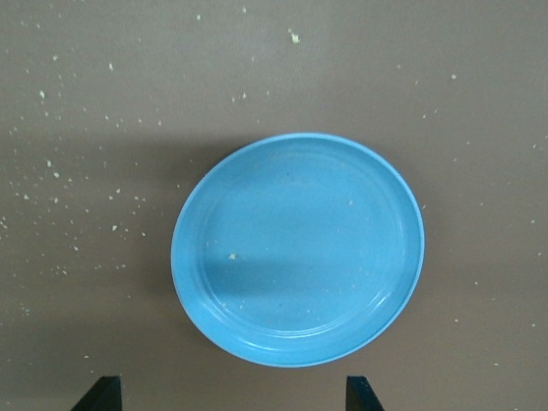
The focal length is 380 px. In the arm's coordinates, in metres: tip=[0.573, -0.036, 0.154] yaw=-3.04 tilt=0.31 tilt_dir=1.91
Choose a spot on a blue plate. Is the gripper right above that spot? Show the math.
Blue plate: at (297, 249)
Spot straight below the gripper: (230, 245)
Gap right in the picture ≈ 0.054 m
Gap up in the picture ≈ -0.005 m
Picture right, in the arm's axes = (cos(yaw), sin(yaw)) = (cos(-3.04), sin(-3.04)) = (-0.995, -0.101)
Picture up, in the arm's axes = (-sin(yaw), cos(yaw)) = (0.101, -0.995)
Move = gap right · picture right + gap up · picture up = 0.054 · (-0.995, -0.101) + (-0.005) · (0.101, -0.995) = (-0.054, 0.000) m
Target = tip + move = (0.573, -0.036) + (-0.054, 0.000) = (0.519, -0.036) m
Distance to move = √((-0.054)² + 0.000²) = 0.054 m
Lined up (within 0.02 m)? 0.054 ≥ 0.02, so no
